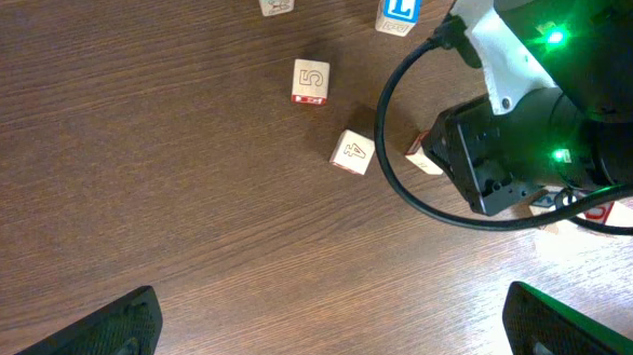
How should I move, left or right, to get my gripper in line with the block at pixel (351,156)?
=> right
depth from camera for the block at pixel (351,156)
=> 30.3 cm
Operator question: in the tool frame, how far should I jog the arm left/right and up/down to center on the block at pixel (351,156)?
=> 1.5 cm to the right; 4.4 cm down
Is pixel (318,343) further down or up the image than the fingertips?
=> down
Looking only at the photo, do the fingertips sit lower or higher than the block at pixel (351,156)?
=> lower
